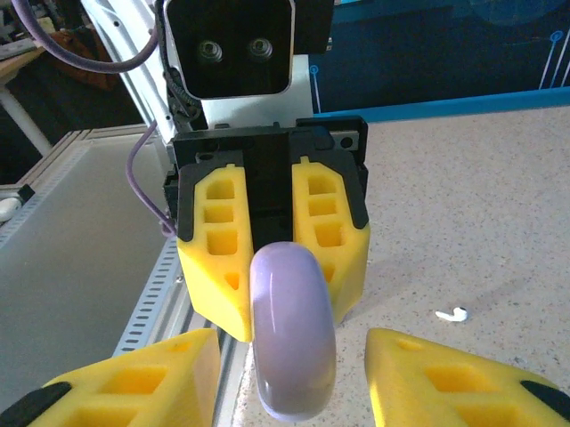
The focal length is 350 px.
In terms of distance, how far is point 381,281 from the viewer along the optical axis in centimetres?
43.0

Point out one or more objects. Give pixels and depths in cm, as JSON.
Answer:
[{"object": "white earbud", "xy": [452, 313], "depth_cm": 38.4}, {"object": "case", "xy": [292, 342], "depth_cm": 8.0}]

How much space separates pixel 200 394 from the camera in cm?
7.6

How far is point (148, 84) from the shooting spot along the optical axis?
1.305ft

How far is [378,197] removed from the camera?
1.756 feet

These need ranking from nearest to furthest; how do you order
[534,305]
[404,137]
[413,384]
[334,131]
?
[413,384] → [334,131] → [534,305] → [404,137]

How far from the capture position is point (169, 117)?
42.3 centimetres

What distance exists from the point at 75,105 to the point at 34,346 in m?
1.997

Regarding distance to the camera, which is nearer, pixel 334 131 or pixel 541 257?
pixel 334 131

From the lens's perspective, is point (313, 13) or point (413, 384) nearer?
point (413, 384)

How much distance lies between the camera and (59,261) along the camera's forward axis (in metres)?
0.572

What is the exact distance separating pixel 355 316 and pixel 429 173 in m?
0.277

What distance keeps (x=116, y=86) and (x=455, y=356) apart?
2.405 metres

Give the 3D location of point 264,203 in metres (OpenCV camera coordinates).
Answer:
(-0.011, -0.007, 0.172)

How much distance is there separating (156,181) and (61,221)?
187mm

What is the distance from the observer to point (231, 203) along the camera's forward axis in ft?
0.421

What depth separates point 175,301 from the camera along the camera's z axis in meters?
0.470

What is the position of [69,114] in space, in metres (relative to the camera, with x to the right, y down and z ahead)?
(-1.271, -0.605, 2.027)
